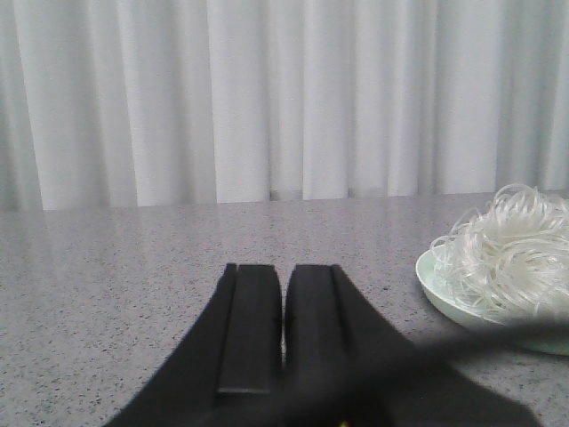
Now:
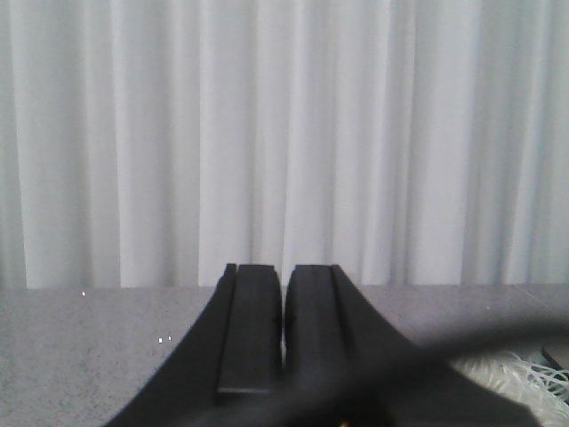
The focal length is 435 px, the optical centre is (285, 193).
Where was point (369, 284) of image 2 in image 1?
[396, 195]
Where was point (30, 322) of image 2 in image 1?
[46, 235]
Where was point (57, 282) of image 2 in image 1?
[74, 205]
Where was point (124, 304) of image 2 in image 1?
[142, 220]
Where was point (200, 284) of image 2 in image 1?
[218, 200]
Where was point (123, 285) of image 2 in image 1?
[140, 206]
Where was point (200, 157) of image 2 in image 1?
[211, 68]
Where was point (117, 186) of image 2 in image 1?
[128, 103]
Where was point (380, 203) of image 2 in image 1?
[405, 108]
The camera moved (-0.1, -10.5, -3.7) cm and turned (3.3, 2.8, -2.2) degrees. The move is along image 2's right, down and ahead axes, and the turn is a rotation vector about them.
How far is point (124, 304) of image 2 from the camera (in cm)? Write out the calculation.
In image 1: (142, 220)
Lens distortion: small
With the camera's turn undone = (142, 220) rotated by (-3.3, -2.8, 2.2) degrees = (116, 240)
Disparity in y = 240 − 304 = -64 px
Pixels from centre = 240 − 193 = 47 px
Depth = (focal length × move down − pixels from centre × move ahead) ÷ disparity = (435 × (-10.5) − 47 × (-3.7)) ÷ (-64) = (-4567.5 − (-173.9)) ÷ (-64) = -4393.6 ÷ (-64) = 68.7 cm
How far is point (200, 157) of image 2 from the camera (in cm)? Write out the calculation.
In image 1: (211, 68)
Lens distortion: small
With the camera's turn undone = (211, 68) rotated by (-3.3, -2.8, 2.2) degrees = (195, 91)
Disparity in y = 91 − 157 = -66 px
Pixels from centre = 91 − 193 = -102 px
Depth = (focal length × move down − pixels from centre × move ahead) ÷ disparity = (435 × (-10.5) − (-102) × (-3.7)) ÷ (-66) = (-4567.5 − 377.4) ÷ (-66) = -4944.9 ÷ (-66) = 74.9 cm
